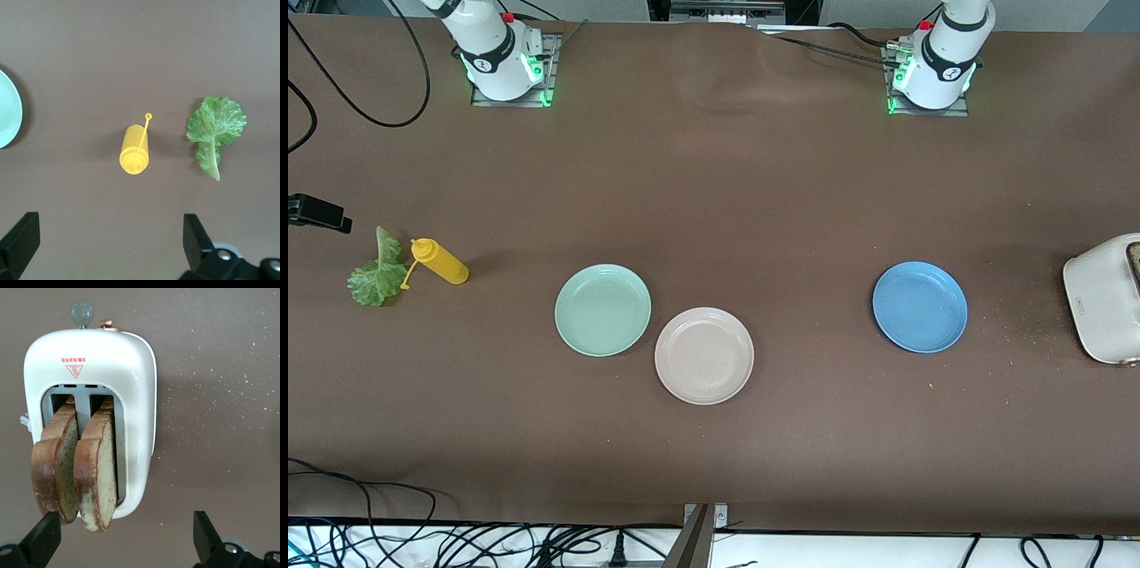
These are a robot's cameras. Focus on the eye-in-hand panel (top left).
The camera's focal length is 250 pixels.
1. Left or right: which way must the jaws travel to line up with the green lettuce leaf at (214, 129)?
Right
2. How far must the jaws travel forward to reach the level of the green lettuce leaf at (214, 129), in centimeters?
About 34.1 cm
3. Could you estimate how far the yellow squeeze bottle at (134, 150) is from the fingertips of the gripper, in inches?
About 9.0 in
